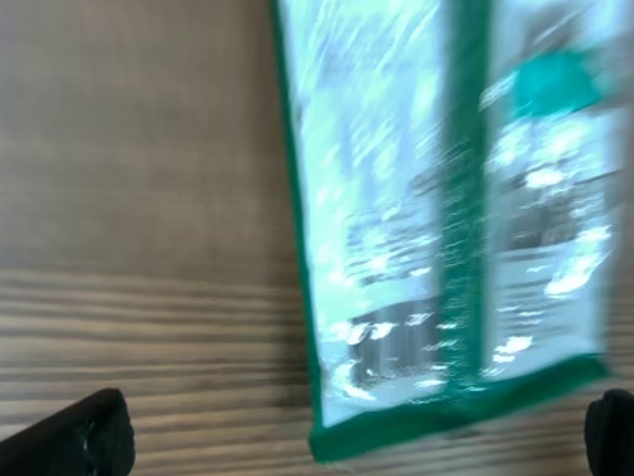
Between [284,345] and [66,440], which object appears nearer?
[66,440]

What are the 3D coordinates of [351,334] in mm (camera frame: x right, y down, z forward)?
(12, 33, 167)

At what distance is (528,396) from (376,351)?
83 millimetres

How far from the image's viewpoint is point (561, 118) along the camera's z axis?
6.21 inches

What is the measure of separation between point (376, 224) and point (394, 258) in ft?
0.047

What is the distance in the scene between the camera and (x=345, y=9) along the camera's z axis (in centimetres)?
13.3

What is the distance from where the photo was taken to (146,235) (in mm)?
152

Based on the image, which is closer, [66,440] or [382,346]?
[66,440]

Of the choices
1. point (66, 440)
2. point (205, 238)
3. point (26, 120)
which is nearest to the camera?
point (66, 440)

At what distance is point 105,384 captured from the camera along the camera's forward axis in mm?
164

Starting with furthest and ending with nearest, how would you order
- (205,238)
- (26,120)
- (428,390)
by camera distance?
1. (428,390)
2. (205,238)
3. (26,120)

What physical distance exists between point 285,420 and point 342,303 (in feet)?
0.190

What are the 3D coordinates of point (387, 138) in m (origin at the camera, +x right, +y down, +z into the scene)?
(0.022, -0.030, 0.147)

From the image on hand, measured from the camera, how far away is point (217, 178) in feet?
0.499

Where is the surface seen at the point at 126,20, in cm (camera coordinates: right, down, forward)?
(-5.0, -5.8, 13.4)

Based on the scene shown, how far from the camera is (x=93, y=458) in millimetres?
88

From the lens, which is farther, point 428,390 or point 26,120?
point 428,390

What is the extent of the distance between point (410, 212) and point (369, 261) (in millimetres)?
21

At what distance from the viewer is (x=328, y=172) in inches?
5.76

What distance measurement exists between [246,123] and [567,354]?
163 millimetres

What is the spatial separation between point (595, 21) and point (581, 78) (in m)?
0.018

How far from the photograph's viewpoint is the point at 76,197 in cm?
14.4

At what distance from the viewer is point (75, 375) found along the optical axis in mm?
161
